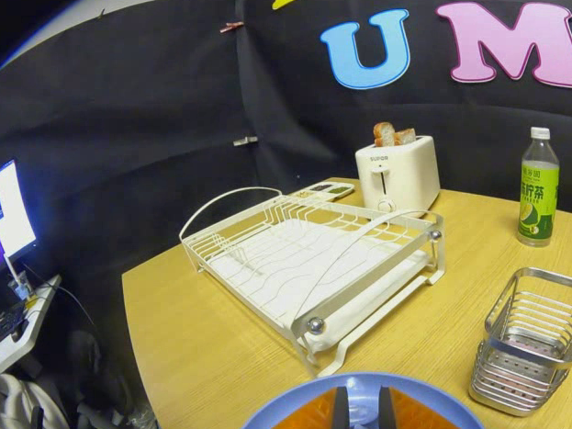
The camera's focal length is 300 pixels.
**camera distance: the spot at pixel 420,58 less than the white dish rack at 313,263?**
No.

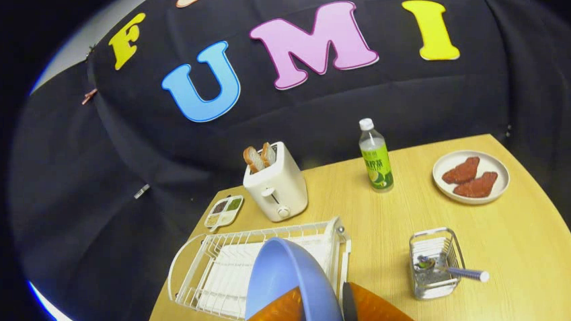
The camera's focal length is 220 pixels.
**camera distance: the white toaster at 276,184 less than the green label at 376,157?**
No.

